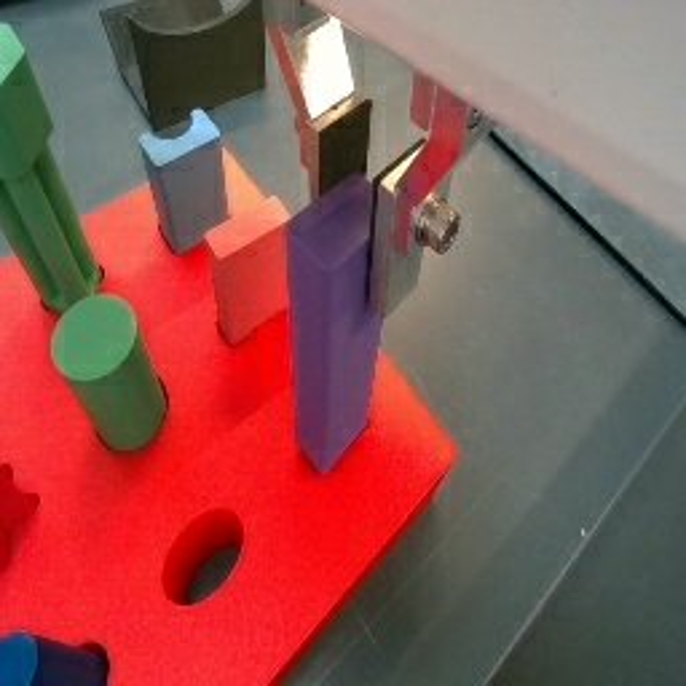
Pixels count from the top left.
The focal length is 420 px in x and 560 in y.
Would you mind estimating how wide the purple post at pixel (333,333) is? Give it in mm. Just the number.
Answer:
33
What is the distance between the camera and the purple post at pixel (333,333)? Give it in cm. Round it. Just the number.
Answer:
14
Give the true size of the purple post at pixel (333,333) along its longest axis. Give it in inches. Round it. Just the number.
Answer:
4
